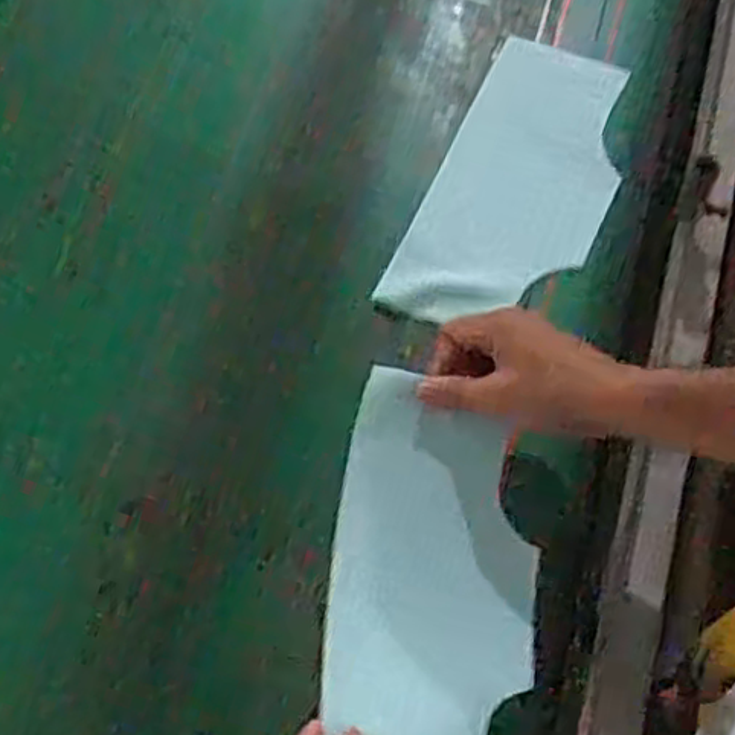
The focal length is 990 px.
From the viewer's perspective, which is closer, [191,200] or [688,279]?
[688,279]

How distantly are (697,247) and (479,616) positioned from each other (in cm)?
34.9

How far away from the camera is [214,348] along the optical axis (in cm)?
91.9

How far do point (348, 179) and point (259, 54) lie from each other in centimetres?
12.9

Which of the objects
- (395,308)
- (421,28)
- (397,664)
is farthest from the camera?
(421,28)

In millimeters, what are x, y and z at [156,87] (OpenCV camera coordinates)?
(-180, -238, 851)

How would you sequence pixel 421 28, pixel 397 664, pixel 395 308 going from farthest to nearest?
pixel 421 28, pixel 395 308, pixel 397 664

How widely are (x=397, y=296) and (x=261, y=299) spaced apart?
0.643 ft

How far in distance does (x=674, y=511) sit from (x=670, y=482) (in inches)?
0.81

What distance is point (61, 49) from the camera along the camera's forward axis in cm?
84.4

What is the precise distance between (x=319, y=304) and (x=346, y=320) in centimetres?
3.0

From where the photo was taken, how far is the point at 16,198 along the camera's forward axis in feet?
3.004

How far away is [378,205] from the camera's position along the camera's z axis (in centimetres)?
89.5

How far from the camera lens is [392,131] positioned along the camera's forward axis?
872 mm

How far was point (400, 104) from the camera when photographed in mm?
863

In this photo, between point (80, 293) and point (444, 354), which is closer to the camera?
point (444, 354)

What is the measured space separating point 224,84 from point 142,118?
0.257ft

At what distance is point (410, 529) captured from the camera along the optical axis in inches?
24.65

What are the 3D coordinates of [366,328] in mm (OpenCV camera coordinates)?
(-1, -36, 917)

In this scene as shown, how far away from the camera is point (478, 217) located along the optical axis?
2.614 ft

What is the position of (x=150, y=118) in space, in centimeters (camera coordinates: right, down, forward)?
(-18.8, -21.5, 86.1)

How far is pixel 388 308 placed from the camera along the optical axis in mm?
759

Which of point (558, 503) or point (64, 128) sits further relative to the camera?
point (64, 128)
